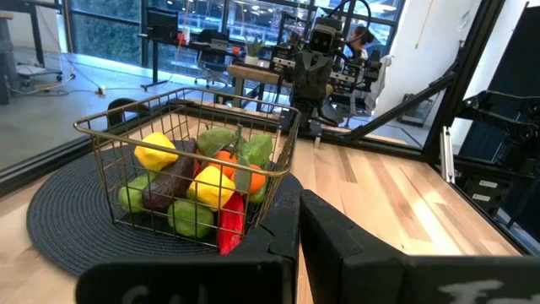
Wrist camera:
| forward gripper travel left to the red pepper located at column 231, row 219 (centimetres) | 17.6 |
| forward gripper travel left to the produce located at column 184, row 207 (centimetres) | 17.7 |
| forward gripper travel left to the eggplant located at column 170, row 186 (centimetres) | 20.0 |
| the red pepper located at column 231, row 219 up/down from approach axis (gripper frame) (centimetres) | 12.4 down |
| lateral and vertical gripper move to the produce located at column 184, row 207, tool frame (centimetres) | 11.2 left / 10.8 down |
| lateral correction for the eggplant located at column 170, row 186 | left |
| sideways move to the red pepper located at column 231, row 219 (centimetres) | 5.8 left |
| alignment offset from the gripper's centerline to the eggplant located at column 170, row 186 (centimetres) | 13.5 left / 9.2 down |
